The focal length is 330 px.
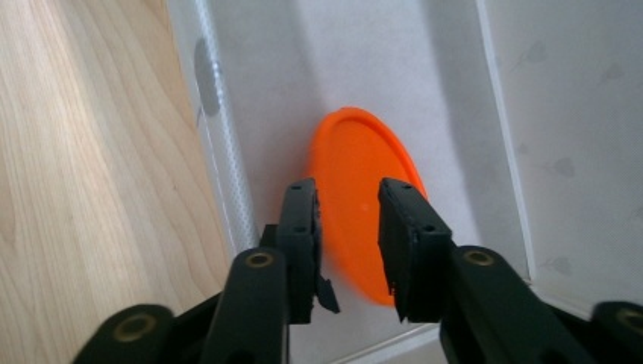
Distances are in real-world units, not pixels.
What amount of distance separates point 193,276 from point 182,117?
0.12m

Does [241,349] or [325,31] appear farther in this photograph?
[325,31]

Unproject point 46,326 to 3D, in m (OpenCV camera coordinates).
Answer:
(-0.197, 0.104, 0.235)

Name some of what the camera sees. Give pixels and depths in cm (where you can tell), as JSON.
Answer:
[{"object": "white fabric box", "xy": [577, 114], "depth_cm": 26.2}, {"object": "orange disc", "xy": [352, 152]}]

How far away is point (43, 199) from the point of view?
23.3 centimetres

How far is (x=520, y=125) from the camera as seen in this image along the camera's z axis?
31.2 centimetres

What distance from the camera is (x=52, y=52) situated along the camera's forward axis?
23.6cm

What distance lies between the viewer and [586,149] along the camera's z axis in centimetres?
26.2

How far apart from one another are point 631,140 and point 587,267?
0.385 feet

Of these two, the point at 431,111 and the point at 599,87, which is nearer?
the point at 599,87

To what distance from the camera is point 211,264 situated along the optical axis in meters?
0.26

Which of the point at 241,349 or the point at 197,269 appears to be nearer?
the point at 241,349

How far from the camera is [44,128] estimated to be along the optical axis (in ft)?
0.77

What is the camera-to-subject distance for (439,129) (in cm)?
30.9

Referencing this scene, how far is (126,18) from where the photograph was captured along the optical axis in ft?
0.81

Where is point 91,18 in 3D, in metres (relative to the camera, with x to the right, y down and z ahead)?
(-0.170, -0.121, 0.242)

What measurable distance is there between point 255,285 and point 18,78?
27.8cm

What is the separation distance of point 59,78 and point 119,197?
3.76 inches
